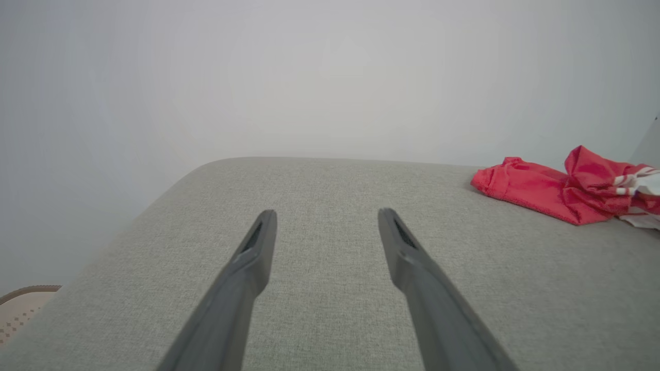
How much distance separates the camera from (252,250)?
0.271 ft

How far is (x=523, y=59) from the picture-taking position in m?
0.50

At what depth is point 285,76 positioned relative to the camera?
0.54 m

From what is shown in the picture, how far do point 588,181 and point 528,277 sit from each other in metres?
0.18

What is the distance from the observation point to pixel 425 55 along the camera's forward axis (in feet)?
1.66

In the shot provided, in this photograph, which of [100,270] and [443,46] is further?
[443,46]

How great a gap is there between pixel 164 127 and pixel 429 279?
2.295 feet

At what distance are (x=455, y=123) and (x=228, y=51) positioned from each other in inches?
20.24

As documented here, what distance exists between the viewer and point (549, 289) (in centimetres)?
22.4

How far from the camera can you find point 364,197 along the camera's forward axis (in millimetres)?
355

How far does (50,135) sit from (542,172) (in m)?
1.03

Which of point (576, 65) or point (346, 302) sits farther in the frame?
point (576, 65)

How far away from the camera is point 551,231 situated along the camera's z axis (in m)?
0.29

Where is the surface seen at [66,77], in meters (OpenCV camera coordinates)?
(-0.600, -0.234, 0.548)

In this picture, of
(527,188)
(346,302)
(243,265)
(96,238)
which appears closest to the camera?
(243,265)

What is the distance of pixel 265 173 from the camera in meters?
0.44

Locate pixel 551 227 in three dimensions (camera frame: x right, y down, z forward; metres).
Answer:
(0.265, 0.058, 0.293)

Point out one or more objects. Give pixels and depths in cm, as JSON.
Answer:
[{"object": "garment", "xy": [562, 187], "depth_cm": 35.9}]
